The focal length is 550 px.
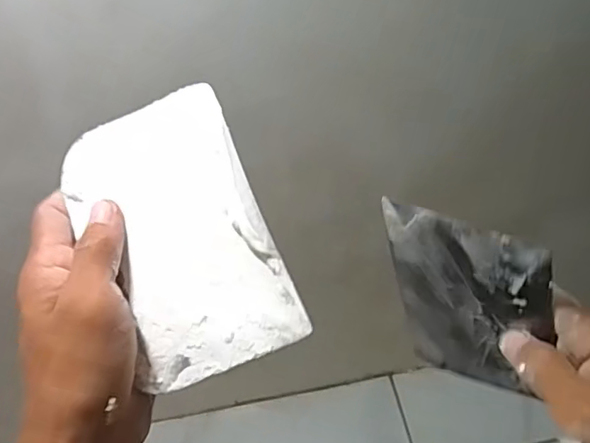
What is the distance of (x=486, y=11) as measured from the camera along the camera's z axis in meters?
0.481

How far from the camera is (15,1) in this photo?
372 millimetres

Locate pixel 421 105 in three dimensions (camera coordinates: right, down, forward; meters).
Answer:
(0.122, -0.111, 0.535)

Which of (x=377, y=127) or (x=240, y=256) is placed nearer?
(x=240, y=256)

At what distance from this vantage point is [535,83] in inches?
20.53

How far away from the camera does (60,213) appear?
291mm

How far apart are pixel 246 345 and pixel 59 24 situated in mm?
269

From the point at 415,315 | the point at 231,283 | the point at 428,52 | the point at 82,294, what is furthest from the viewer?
the point at 428,52

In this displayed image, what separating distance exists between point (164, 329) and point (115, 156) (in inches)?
3.87

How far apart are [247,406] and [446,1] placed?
2.042ft

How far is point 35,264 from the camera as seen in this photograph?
0.266m

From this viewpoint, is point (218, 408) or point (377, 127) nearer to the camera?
point (377, 127)

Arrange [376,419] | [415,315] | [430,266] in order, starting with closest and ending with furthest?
[430,266] < [415,315] < [376,419]

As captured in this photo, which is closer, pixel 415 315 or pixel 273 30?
pixel 415 315

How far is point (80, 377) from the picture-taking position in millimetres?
238

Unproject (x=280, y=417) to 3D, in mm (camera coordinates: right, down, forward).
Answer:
(-22, 294, 829)

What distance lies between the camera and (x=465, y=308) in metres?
0.320

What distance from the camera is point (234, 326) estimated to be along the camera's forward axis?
27.2 centimetres

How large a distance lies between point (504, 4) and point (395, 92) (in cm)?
11.6

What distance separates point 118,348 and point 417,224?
0.543 ft

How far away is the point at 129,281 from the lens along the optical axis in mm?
282

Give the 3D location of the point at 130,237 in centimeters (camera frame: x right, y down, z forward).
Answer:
(-8.6, 0.8, 28.9)

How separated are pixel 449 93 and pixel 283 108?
15.9 cm
